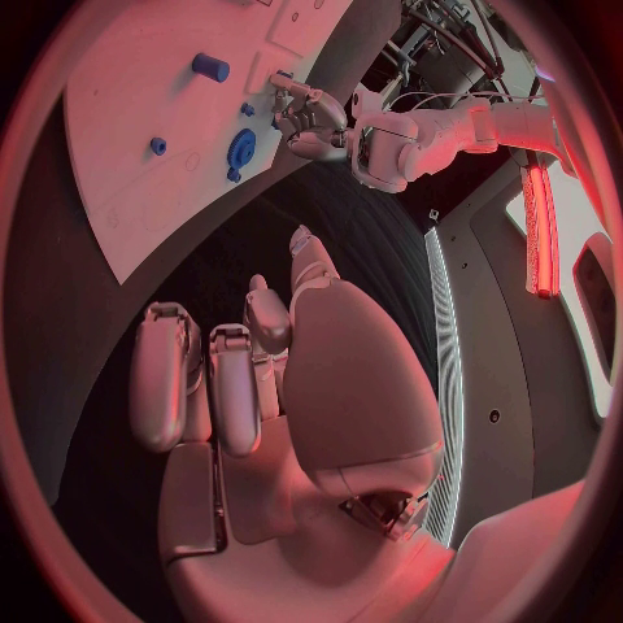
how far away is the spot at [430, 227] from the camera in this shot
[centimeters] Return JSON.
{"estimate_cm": 250.2}
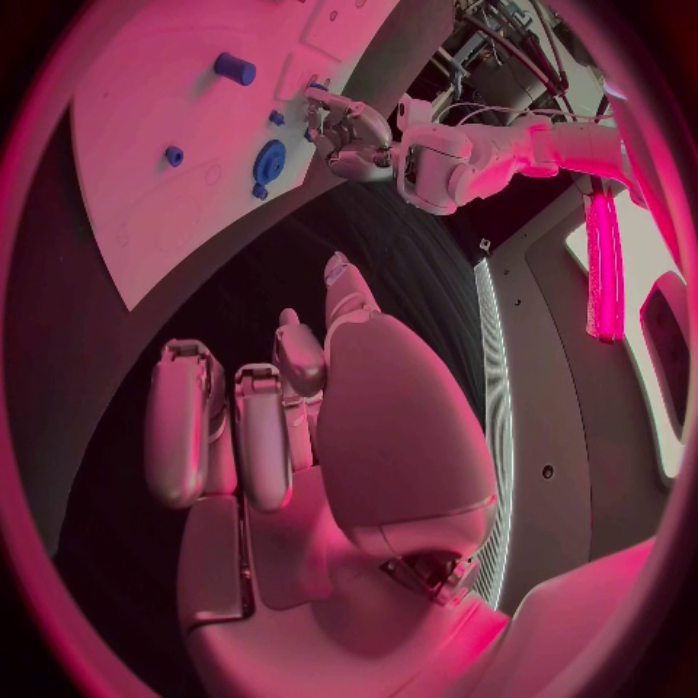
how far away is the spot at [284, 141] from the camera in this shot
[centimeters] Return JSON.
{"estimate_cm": 23.3}
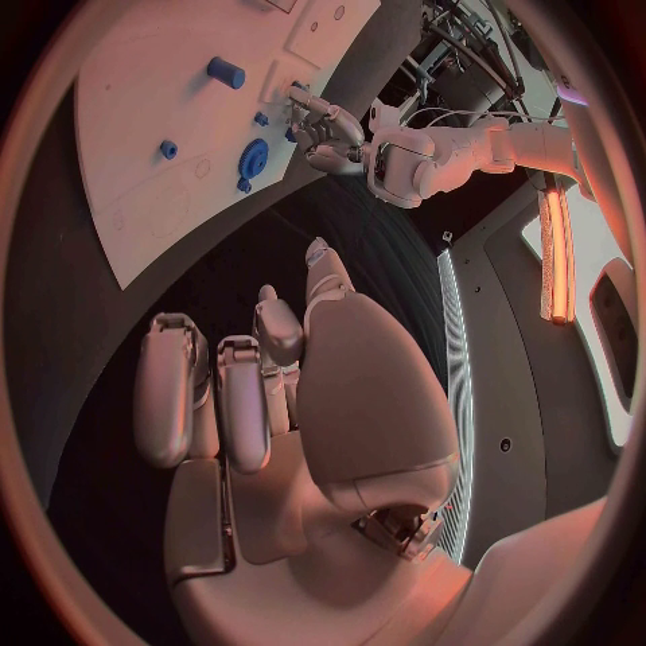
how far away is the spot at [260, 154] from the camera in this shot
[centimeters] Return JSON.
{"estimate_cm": 23.6}
